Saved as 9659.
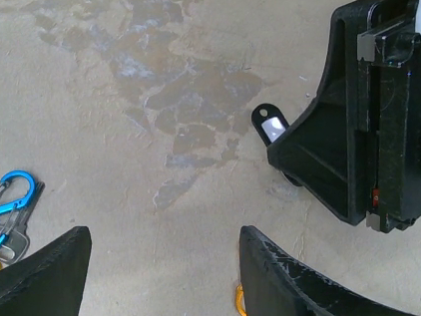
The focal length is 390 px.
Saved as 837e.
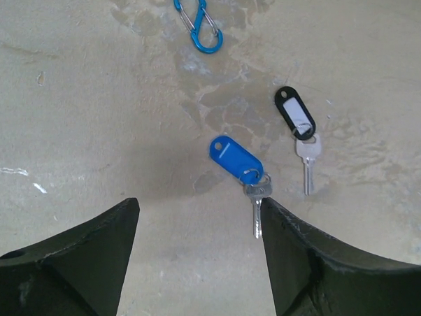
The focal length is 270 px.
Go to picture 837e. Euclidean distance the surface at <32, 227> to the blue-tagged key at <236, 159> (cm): 15
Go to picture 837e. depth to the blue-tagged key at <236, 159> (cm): 21
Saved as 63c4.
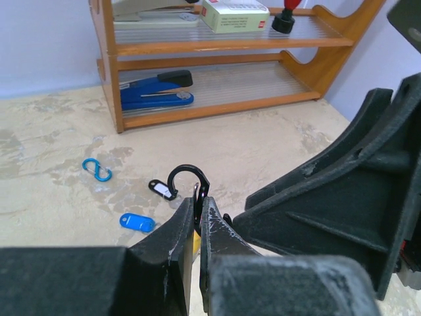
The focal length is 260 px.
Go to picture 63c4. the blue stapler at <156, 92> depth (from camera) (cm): 49
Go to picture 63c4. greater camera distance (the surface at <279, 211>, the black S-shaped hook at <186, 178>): black S-shaped hook at <186, 178>
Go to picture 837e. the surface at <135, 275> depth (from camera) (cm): 20
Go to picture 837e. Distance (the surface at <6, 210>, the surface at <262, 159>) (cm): 18
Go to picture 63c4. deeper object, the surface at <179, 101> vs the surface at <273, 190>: surface at <179, 101>
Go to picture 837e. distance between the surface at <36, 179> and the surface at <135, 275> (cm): 10
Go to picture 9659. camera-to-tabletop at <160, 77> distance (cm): 27
